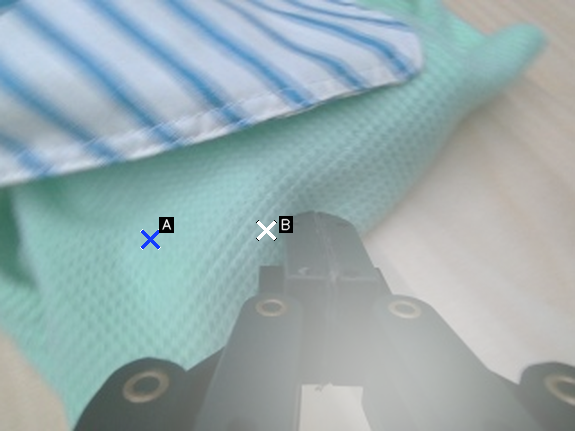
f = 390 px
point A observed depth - 3.7in
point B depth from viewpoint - 3.6in
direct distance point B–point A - 1.1in
